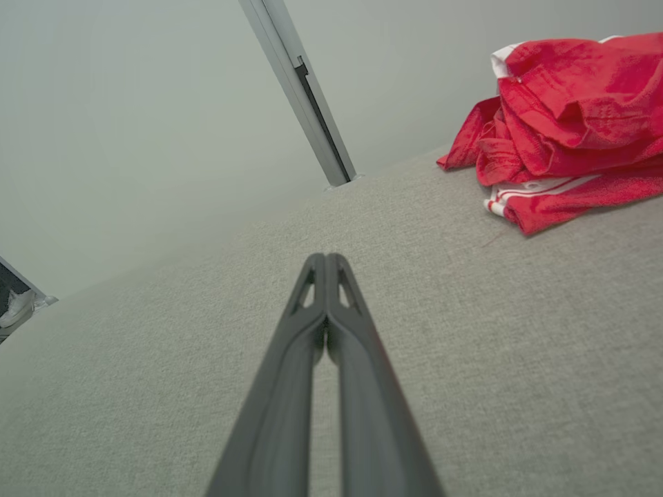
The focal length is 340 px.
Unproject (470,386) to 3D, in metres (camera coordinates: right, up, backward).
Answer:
(0.071, -0.071, -0.172)

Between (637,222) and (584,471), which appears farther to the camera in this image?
(637,222)

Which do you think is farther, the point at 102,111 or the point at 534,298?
the point at 102,111

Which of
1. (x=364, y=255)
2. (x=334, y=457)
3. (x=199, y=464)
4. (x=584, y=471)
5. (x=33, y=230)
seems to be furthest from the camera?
(x=33, y=230)

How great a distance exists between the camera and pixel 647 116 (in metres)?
0.193

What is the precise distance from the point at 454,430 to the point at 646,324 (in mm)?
107

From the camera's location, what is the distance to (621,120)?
7.58 inches

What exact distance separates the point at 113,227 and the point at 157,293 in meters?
0.583

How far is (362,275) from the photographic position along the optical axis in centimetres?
26.6

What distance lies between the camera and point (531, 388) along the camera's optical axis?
6.30 inches

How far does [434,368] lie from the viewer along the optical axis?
7.35 inches

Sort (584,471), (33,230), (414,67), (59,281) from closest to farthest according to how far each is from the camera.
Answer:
(584,471) < (414,67) < (33,230) < (59,281)

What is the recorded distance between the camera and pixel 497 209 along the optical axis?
0.814 ft

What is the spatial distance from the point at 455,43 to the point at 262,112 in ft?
1.224

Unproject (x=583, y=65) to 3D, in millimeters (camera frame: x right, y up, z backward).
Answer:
(187, 137, -242)

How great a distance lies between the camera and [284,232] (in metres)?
0.388

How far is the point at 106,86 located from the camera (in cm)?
64.3

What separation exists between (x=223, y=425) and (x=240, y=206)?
63.6cm

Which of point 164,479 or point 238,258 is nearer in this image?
point 164,479

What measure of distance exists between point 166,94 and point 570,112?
681mm

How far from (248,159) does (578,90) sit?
609 millimetres

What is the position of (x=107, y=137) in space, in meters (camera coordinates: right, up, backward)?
(-0.480, 0.239, -0.706)

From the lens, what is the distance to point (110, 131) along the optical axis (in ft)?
2.290
